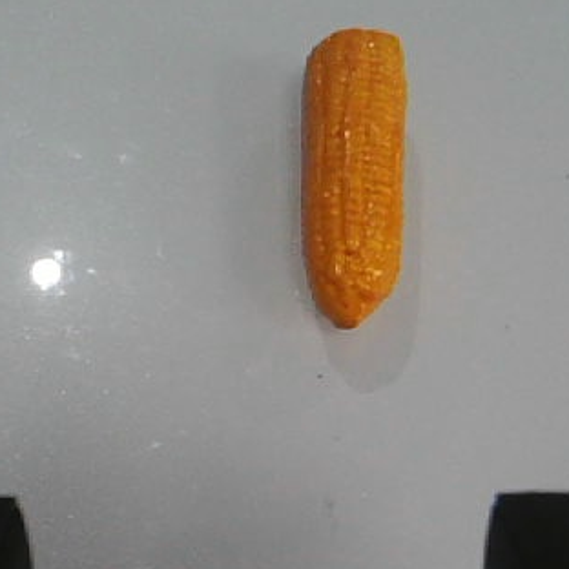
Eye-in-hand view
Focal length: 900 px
Q1. Hey, how wide's the corn? Round it.
A1. roughly 4cm

Q2. Could you estimate how far the corn is from the camera? Round it.
A2. roughly 35cm

